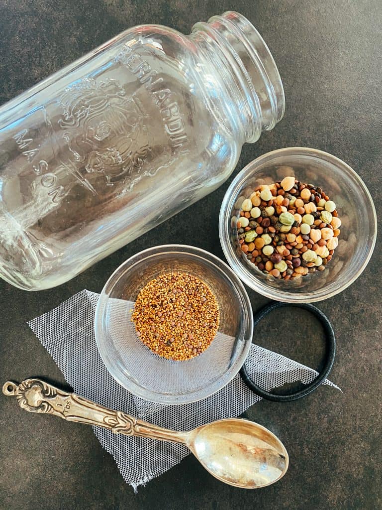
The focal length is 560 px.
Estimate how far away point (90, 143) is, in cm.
31.7
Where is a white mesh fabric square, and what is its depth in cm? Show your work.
Pixel: (107, 392)
Edge pixels: (28, 323), (336, 387)
Apparent size = √((336 - 28)² + (387 - 323)²) = 315 px
Actual size ≈ 21.4 cm
Distance = focal length × actual size / apparent size = 560 × 21.4 / 315 = 38.0 cm
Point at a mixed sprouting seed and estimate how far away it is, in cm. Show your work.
Pixel: (288, 228)
Edge pixels: (236, 221), (338, 234)
Apparent size = √((338 - 236)² + (234 - 221)²) = 103 px
Actual size ≈ 6.5 cm
Distance = focal length × actual size / apparent size = 560 × 6.5 / 103 = 35.3 cm
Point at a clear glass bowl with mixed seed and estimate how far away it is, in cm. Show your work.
Pixel: (298, 225)
Edge pixels: (222, 205), (373, 245)
Apparent size = √((373 - 222)² + (245 - 205)²) = 156 px
Actual size ≈ 10.1 cm
Distance = focal length × actual size / apparent size = 560 × 10.1 / 156 = 36.3 cm
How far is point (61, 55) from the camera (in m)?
0.377
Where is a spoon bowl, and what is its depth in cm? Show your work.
Pixel: (239, 452)
Edge pixels: (190, 437), (287, 468)
Apparent size = √((287 - 190)² + (468 - 437)²) = 102 px
Actual size ≈ 6.8 cm
Distance = focal length × actual size / apparent size = 560 × 6.8 / 102 = 37.3 cm
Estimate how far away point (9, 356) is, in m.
0.383
